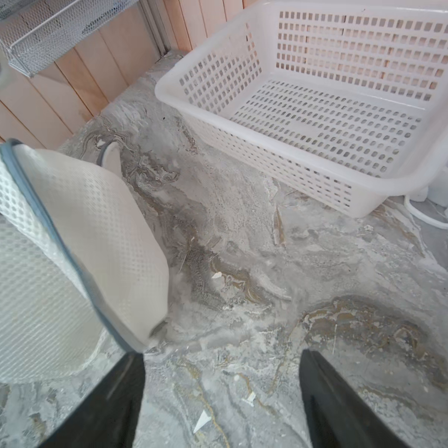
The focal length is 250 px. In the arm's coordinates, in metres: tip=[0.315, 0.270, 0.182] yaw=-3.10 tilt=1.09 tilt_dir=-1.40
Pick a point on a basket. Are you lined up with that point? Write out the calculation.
Basket: at (341, 95)
Where the gripper would land if lowered straight down: (271, 391)
Offset right in the picture ~ 0.153 m
Offset up in the picture ~ 0.372 m
Picture right, in the arm's axes = (cos(yaw), sin(yaw)) = (cos(-3.10), sin(-3.10)) = (-0.999, -0.042)
Picture up, in the arm's axes = (-sin(yaw), cos(yaw)) = (0.042, -0.999)
Move = offset right * picture right + offset up * picture up = 0.153 * (-0.999, -0.042) + 0.372 * (0.042, -0.999) = (-0.137, -0.378) m
Goal = tip + move = (0.315, 0.270) + (-0.137, -0.378) = (0.178, -0.108) m
Length of the move = sqrt((-0.137)**2 + (-0.378)**2) = 0.402 m
Lined up (within 0.02 m)? 0.402 >= 0.02, so no
